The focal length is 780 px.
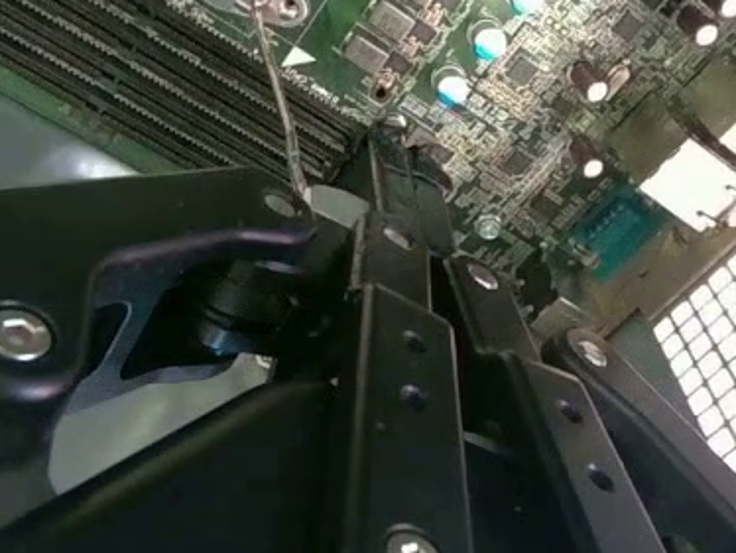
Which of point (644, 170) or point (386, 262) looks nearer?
point (386, 262)

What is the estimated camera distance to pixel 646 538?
0.080 metres

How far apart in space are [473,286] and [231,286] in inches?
1.50

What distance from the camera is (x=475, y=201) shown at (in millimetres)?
224

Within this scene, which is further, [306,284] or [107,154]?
[107,154]

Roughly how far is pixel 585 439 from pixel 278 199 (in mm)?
52

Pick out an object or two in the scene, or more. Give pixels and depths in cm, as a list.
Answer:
- green motherboard (595, 8): 19.2 cm

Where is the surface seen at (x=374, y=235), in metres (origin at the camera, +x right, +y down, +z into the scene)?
(0.001, -0.006, 0.117)

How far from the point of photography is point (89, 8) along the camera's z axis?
187 millimetres

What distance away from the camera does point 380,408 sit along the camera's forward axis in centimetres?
7.9

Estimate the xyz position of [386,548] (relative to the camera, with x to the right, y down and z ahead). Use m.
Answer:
(0.001, 0.022, 0.064)

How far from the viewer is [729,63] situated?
0.635 ft

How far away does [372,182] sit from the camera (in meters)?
0.139

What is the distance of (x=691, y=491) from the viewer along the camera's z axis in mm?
100

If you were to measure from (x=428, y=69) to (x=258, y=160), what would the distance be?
0.052 meters

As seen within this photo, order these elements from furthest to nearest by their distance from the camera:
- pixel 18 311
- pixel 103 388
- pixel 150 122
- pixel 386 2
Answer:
pixel 150 122 > pixel 386 2 > pixel 103 388 > pixel 18 311

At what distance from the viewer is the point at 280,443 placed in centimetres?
7.8

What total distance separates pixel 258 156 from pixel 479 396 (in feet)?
0.415
